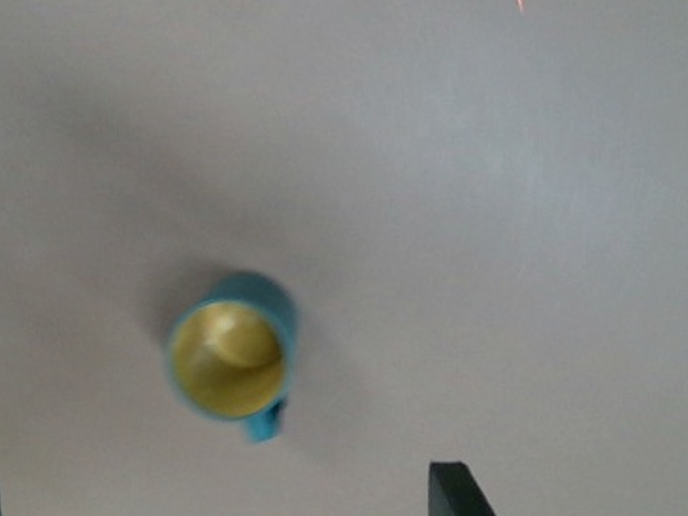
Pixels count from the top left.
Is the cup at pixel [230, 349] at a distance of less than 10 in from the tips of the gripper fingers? no
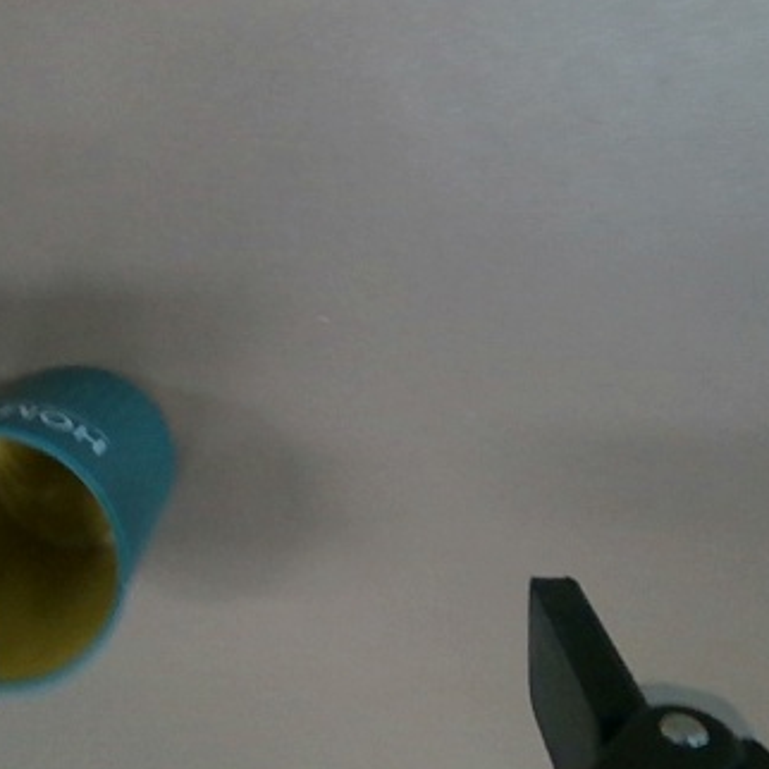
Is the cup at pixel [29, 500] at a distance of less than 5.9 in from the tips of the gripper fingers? no
